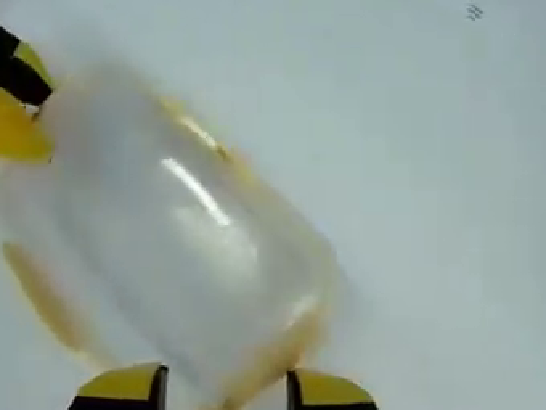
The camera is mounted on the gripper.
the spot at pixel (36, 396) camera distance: 0.181 meters
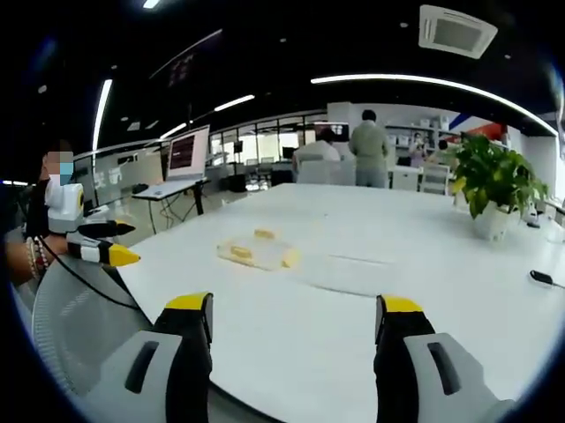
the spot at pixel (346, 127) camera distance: 3.238 meters
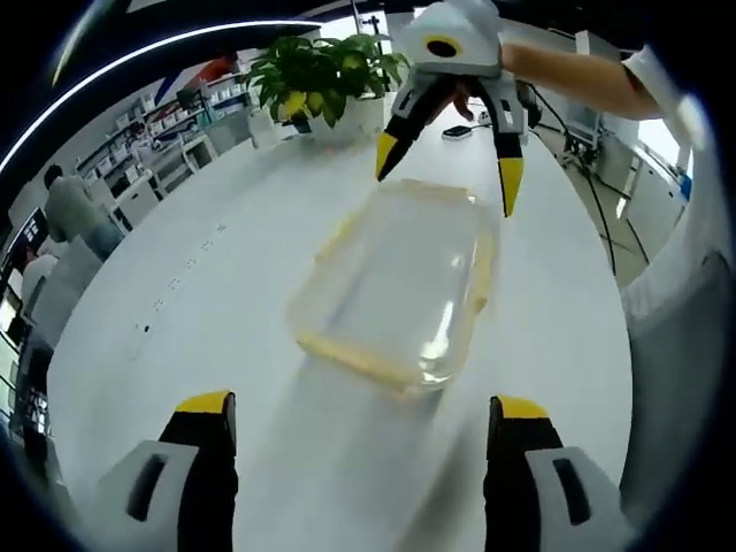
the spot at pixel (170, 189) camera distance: 1.939 meters
